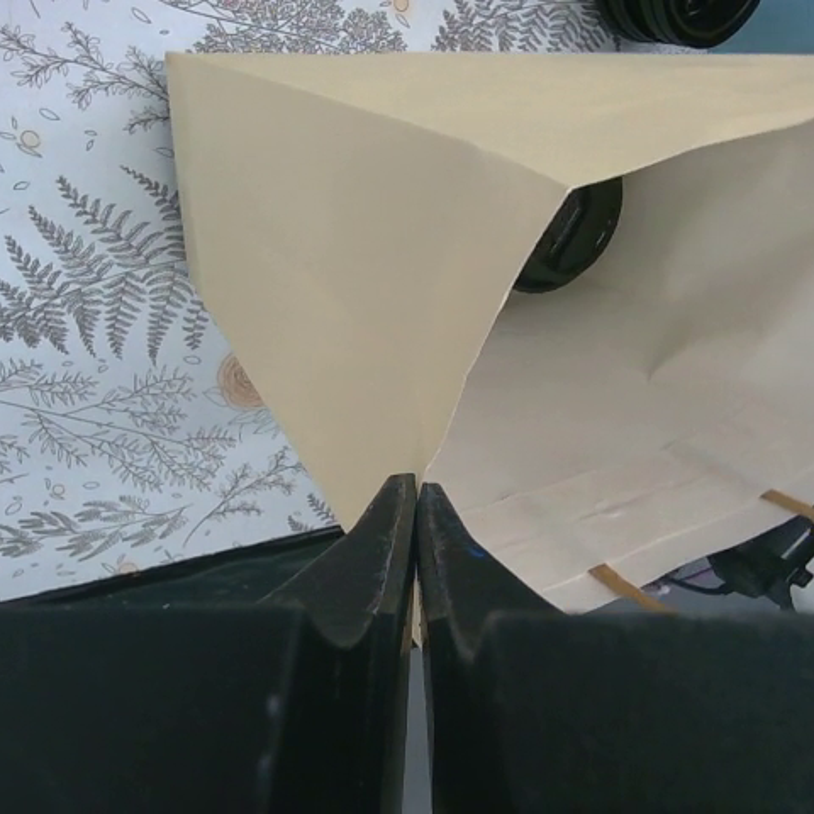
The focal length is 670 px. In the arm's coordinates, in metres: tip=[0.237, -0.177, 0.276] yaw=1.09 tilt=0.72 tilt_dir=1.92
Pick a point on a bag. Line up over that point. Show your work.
Bag: at (775, 309)
Spot straight below the gripper: (357, 446)
Error right in the picture ≈ 0.182 m
Error up in the picture ≈ 0.016 m
Picture right, in the arm's axes = (cos(yaw), sin(yaw)) = (cos(1.09), sin(1.09)) = (0.462, 0.887)
Picture up, in the arm's axes = (-sin(yaw), cos(yaw)) = (-0.887, 0.462)
Move = error right · picture right + error up · picture up = 0.182 · (0.462, 0.887) + 0.016 · (-0.887, 0.462) = (0.070, 0.169) m
Target = tip + move = (0.237, -0.177) + (0.070, 0.169) = (0.307, -0.008) m
Distance to move = √(0.070² + 0.169²) = 0.183 m
Lined up before the move (within 0.02 m)? 0.183 ≥ 0.02, so no
